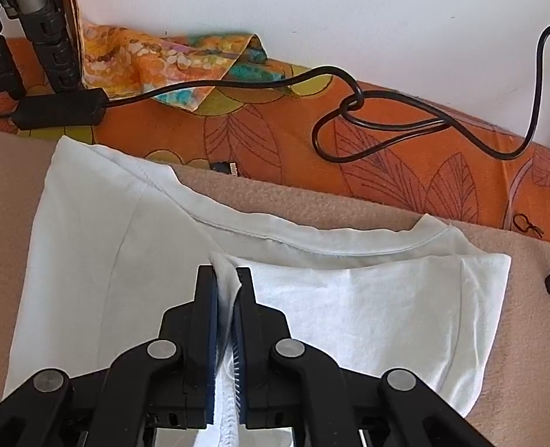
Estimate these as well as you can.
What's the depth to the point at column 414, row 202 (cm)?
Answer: That's 20.9 cm.
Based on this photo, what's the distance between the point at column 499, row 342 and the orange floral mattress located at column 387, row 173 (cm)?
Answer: I get 12.7 cm.
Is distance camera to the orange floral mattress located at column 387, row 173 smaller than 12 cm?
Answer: no
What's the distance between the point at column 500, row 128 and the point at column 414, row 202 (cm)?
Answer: Roughly 12.5 cm.
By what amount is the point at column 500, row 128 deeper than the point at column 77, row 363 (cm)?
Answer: Roughly 11.7 cm farther from the camera.
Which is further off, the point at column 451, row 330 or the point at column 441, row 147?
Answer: The point at column 441, row 147 is deeper.
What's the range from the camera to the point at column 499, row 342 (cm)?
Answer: 18.0 cm or so.
